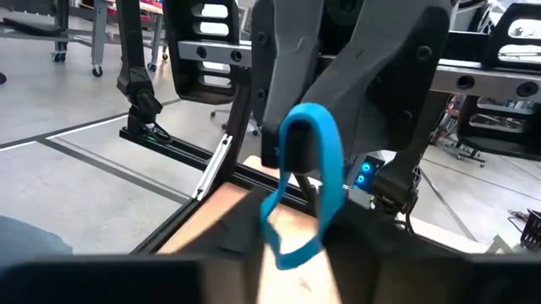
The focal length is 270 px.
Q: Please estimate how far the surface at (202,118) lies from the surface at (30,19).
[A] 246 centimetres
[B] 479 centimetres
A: A
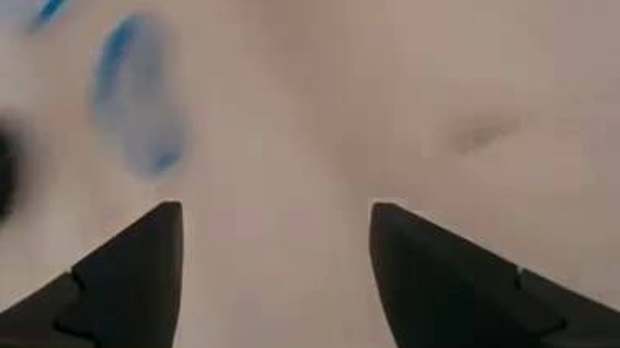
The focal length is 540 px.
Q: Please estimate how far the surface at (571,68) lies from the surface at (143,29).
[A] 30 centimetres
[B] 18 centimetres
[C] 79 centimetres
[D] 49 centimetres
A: B
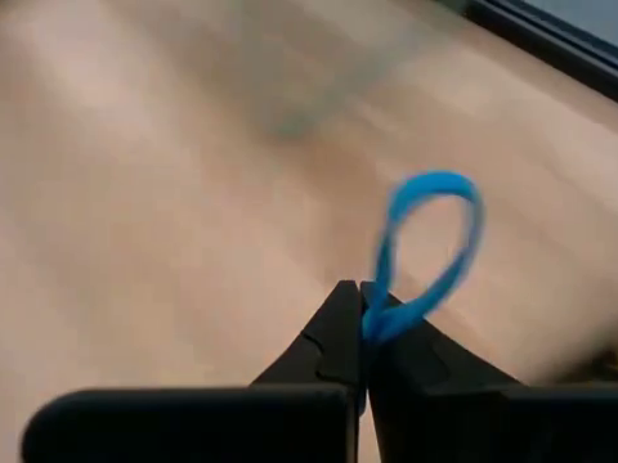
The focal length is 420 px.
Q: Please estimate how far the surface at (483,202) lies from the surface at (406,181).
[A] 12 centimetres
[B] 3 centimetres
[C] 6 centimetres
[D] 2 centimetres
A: C
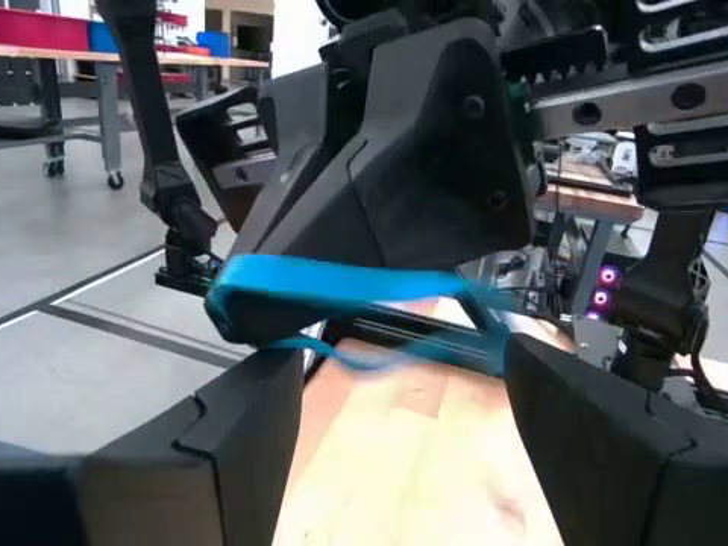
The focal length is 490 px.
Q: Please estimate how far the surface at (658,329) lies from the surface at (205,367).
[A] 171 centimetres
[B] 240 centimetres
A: A
